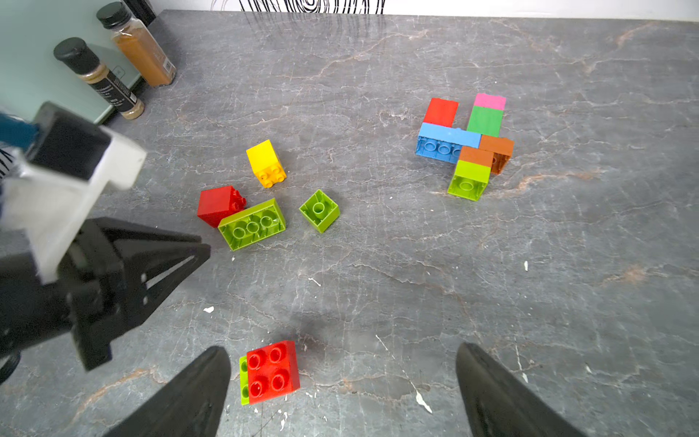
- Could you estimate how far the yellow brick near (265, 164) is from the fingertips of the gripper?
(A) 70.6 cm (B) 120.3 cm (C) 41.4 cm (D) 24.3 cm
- D
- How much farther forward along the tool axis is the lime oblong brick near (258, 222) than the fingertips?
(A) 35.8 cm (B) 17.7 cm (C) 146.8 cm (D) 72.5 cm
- B
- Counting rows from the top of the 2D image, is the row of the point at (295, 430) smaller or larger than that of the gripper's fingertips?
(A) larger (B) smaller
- A
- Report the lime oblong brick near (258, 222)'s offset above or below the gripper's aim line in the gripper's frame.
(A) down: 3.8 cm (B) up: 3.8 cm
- A
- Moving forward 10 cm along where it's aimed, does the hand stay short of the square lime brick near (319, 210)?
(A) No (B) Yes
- B
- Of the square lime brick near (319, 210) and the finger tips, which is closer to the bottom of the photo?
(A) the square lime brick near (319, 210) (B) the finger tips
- B
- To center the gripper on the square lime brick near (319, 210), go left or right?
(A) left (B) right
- A
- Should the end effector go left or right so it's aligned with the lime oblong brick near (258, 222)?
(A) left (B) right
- A
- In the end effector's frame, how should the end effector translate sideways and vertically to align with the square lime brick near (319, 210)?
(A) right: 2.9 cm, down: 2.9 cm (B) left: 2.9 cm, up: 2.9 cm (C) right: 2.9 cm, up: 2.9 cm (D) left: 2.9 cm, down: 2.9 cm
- D
